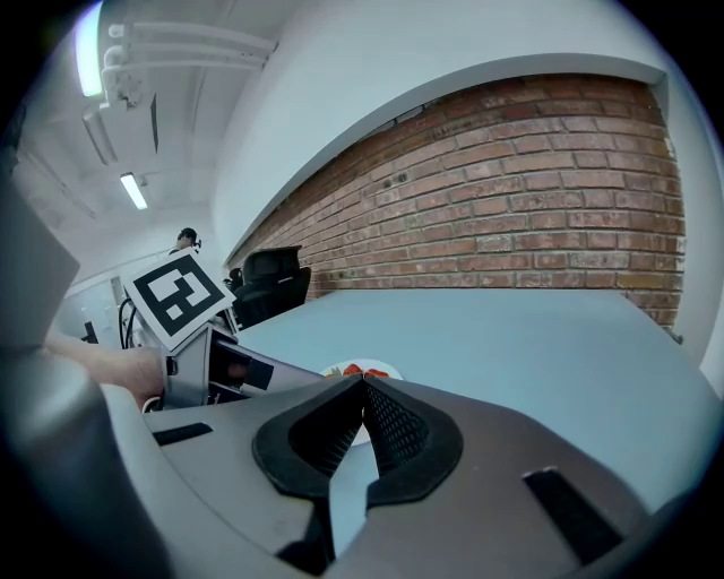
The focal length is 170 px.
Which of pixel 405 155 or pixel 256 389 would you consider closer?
pixel 256 389

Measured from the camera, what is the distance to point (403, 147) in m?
0.52

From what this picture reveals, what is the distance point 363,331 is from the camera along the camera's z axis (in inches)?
16.66

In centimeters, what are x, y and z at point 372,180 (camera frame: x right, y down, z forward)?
(3.9, -45.7, 64.1)

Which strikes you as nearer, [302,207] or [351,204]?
[351,204]

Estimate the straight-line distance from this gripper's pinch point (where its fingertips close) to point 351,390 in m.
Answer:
0.02

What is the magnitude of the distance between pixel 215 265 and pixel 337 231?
13.453 ft

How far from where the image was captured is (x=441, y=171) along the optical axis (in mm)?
471

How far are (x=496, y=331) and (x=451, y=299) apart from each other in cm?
21.3

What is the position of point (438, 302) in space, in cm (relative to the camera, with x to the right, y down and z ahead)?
(22.5, 3.8, 48.8)

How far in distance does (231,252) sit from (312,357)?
2772 mm

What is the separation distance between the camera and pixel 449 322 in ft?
1.20

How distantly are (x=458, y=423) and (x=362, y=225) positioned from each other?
0.78m

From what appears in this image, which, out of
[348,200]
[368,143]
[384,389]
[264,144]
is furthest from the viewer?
[264,144]

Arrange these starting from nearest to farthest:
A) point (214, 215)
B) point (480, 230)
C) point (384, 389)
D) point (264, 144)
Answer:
1. point (384, 389)
2. point (480, 230)
3. point (264, 144)
4. point (214, 215)

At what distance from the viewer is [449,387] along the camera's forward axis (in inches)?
7.95

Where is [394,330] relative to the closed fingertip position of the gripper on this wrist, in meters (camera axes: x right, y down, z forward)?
(0.080, 0.044, 0.288)

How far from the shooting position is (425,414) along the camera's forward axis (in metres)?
0.06

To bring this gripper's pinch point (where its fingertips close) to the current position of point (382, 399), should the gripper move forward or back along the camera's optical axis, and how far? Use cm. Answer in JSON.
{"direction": "back", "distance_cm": 2.4}

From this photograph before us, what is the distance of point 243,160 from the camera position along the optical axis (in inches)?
44.75

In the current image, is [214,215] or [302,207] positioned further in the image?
[214,215]

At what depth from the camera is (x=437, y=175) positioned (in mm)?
485

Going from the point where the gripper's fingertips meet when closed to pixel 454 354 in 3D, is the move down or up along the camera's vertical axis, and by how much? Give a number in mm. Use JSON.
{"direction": "down", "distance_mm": 58}

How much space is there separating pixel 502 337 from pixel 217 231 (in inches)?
160.16

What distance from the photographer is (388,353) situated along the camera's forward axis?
31.3 cm

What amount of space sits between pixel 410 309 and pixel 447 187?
1.374 ft

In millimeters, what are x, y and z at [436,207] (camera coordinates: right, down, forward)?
(249, -282, 526)
